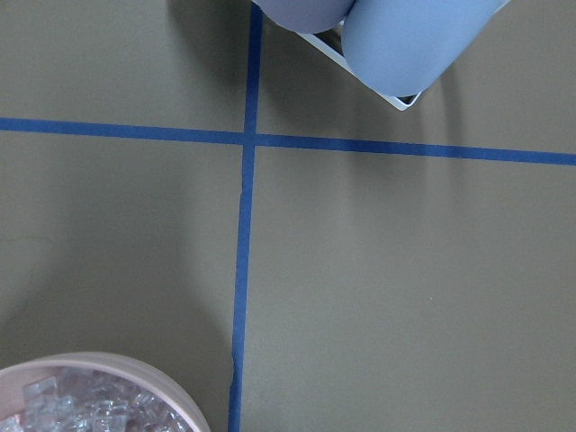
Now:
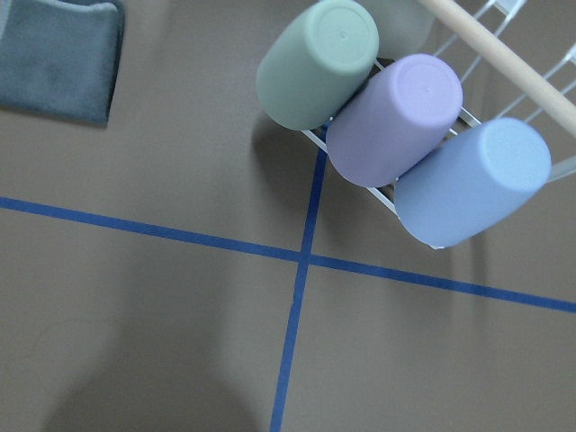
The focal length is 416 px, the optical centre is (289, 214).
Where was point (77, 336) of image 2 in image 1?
[6, 256]
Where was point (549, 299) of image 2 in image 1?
[536, 153]
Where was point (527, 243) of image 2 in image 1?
[509, 91]
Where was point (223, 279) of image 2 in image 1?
[159, 174]
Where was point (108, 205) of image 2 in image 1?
[11, 105]
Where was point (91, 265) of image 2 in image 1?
[6, 177]
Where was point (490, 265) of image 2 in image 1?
[466, 122]
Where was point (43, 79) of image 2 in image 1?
out of view
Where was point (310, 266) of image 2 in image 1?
[256, 148]
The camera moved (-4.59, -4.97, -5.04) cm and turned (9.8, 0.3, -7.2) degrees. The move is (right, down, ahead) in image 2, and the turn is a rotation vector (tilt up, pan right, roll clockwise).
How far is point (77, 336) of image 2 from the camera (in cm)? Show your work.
Match in image 1: (6, 256)
Lens distortion: small
With the camera's turn undone = (6, 256) rotated by (-9.8, -0.3, 7.2) degrees = (-12, 292)
Shift in x = -12 - 77 = -89 px
Pixels from centre = -12 - 289 = -301 px
Depth = (focal length * move right - pixels from centre * move ahead) / shift = (416 * (-4.59) - (-301) * (-5.04)) / (-89) = (-1909.44 - 1517.04) / (-89) = -3426.48 / (-89) = 38.5 cm
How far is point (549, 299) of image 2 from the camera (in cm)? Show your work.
Match in image 1: (536, 153)
Lens distortion: small
With the camera's turn undone = (536, 153) rotated by (-9.8, -0.3, 7.2) degrees = (533, 255)
Shift in y = 255 - 299 = -44 px
Pixels from centre = 255 - 214 = 41 px
Depth = (focal length * move down - pixels from centre * move ahead) / shift = (416 * (-4.97) - 41 * (-5.04)) / (-44) = (-2067.52 - (-206.64)) / (-44) = -1860.88 / (-44) = 42.3 cm
